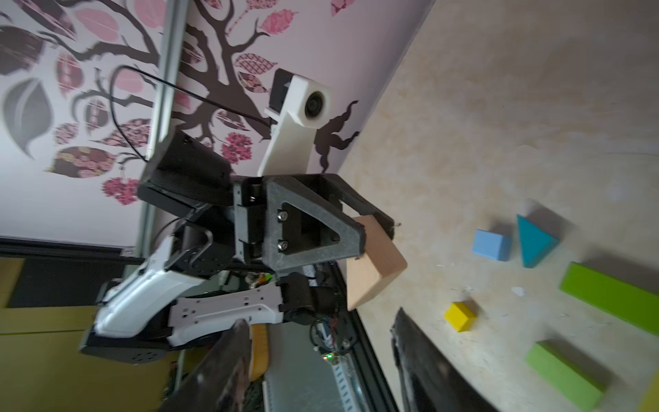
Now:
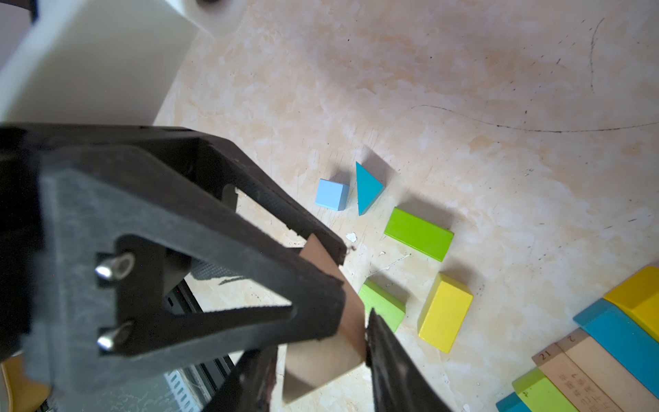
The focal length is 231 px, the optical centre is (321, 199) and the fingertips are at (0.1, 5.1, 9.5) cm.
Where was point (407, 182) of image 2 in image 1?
[593, 237]
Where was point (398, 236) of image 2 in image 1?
[579, 294]
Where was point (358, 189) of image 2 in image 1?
[522, 241]
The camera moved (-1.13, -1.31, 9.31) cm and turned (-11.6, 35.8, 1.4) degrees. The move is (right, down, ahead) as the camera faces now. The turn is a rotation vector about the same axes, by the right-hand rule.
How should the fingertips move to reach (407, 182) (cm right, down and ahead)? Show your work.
Same point in image 1: (593, 237)
Lens distortion: small
Without the rotation = (593, 237) rotated by (11.6, -35.8, -1.4) degrees = (377, 181)
Parallax in x = 377 - 407 = -30 px
Pixels from centre = 377 - 321 = 56 px
Depth = (focal length × move right - pixels from centre × move ahead) / parallax = (231 × (-1.13) - 56 × 9.31) / (-30) = (-261.03 - 521.36) / (-30) = -782.39 / (-30) = 26.1 cm
Right of the camera = (x - centre x) × depth / focal length = (407 - 321) × 26.1 / 231 = 9.7 cm
Down from the camera = (y - centre y) × depth / focal length = (182 - 199) × 26.1 / 231 = -1.9 cm
Offset = (right, down, depth) - fingertips = (9.7, -1.9, 26.1) - (0.1, 5.1, 9.5) = (9.6, -7.0, 16.6) cm
Between the fingers? no
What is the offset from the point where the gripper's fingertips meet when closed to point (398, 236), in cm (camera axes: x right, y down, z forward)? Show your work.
Same point in image 1: (579, 294)
Lens distortion: small
Without the rotation = (579, 294) rotated by (11.6, -35.8, -1.4) degrees = (368, 219)
Parallax in x = 368 - 398 = -30 px
Pixels from centre = 368 - 321 = 47 px
Depth = (focal length × move right - pixels from centre × move ahead) / parallax = (231 × (-1.13) - 47 × 9.31) / (-30) = (-261.03 - 437.57) / (-30) = -698.6 / (-30) = 23.3 cm
Right of the camera ≈ 7.7 cm
Down from the camera ≈ 3.5 cm
Offset = (right, down, depth) - fingertips = (7.7, 3.5, 23.3) - (0.1, 5.1, 9.5) = (7.6, -1.6, 13.8) cm
Between the fingers? no
